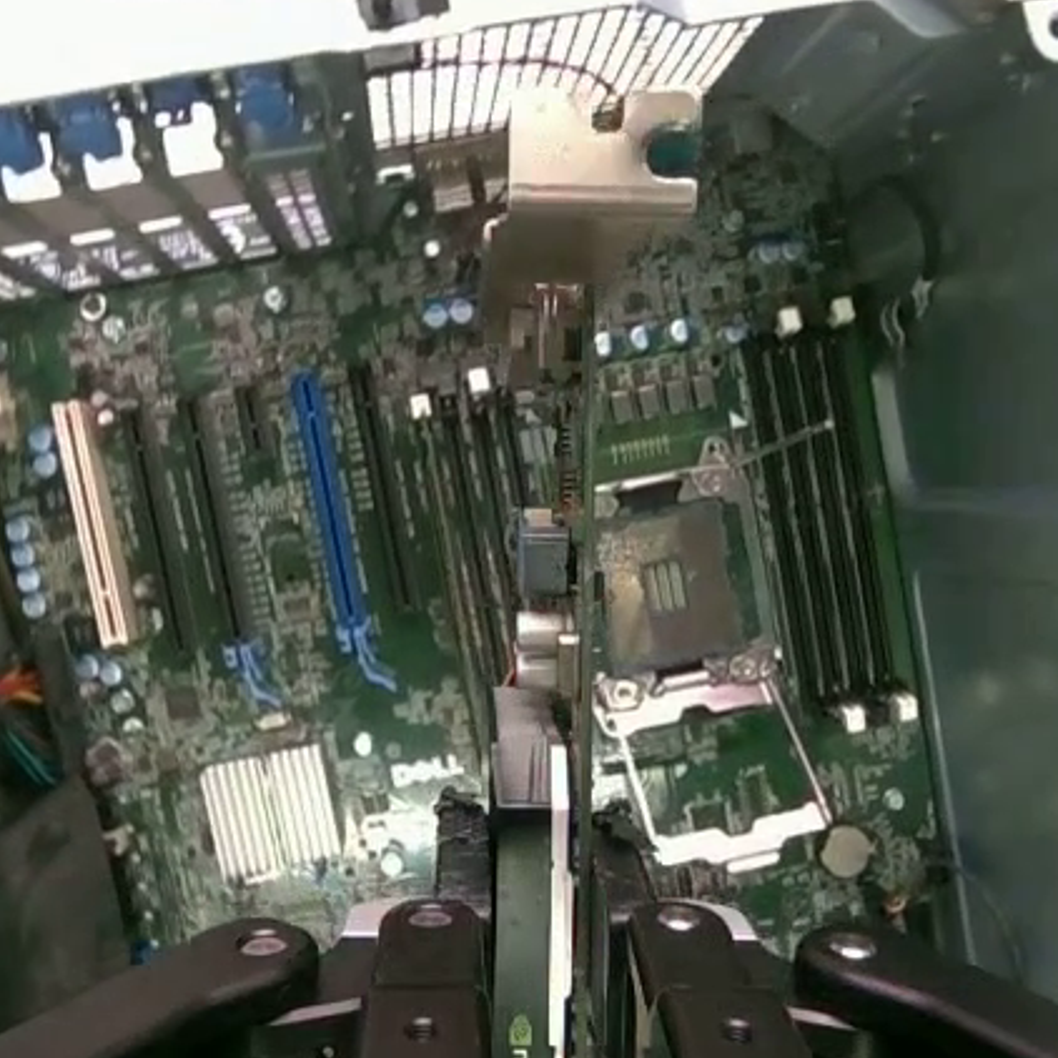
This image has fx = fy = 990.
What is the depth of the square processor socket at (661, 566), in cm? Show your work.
Real size ≈ 5.8 cm
Endpoints: (651, 513), (680, 666)
Size in pixels = √((680 − 651)² + (666 − 513)²) = 156 px
Depth = focal length × real size ÷ size in pixels = 990 × 5.8 ÷ 156 = 36.8 cm
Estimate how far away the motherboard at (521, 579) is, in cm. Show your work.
Real size ≈ 30.9 cm
Endpoints: (64, 650), (889, 522)
Size in pixels = √((889 − 64)² + (650 − 522)²) = 835 px
Depth = focal length × real size ÷ size in pixels = 990 × 30.9 ÷ 835 = 36.6 cm
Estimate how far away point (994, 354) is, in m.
0.288
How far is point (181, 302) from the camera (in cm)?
35.4
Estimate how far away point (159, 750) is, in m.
0.359
